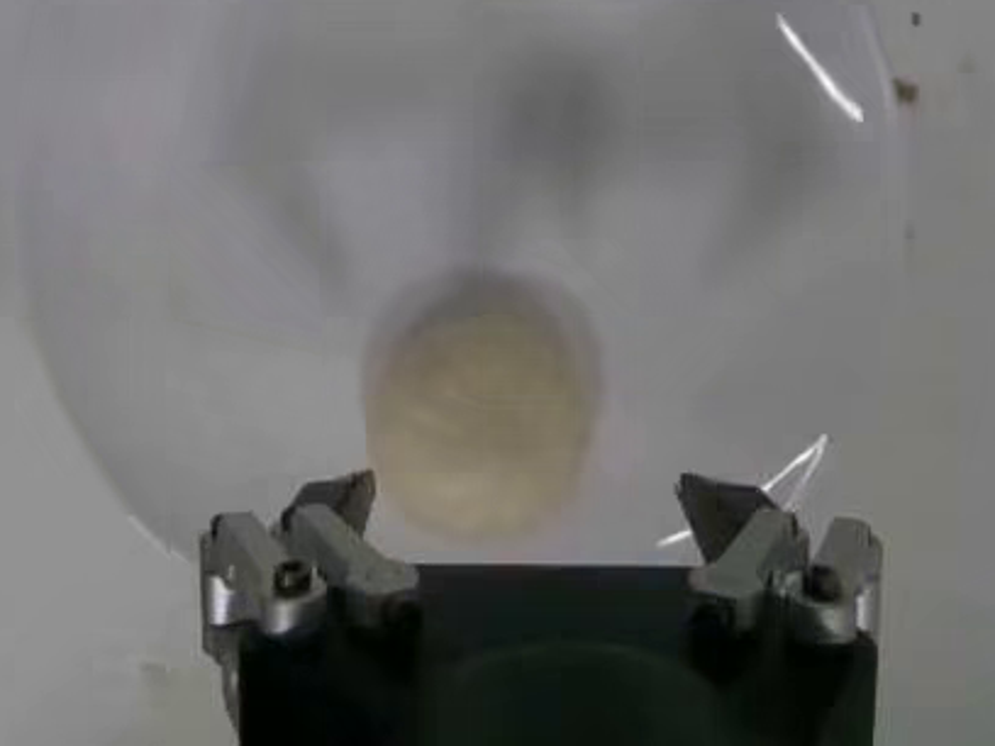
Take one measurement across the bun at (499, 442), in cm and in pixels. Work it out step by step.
Physical span: about 9.1 cm
Edge pixels: (414, 321), (551, 517)
Span in pixels = sqrt((551 - 414)^2 + (517 - 321)^2) = 239 px
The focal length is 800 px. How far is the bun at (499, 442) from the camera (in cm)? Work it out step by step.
Distance = focal length * physical span / span in pixels = 800 * 9.1 / 239 = 30.5 cm
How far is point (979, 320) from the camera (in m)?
0.335
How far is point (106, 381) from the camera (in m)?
0.270
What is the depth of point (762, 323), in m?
0.313
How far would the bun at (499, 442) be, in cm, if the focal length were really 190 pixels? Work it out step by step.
Distance = focal length * physical span / span in pixels = 190 * 9.1 / 239 = 7.2 cm
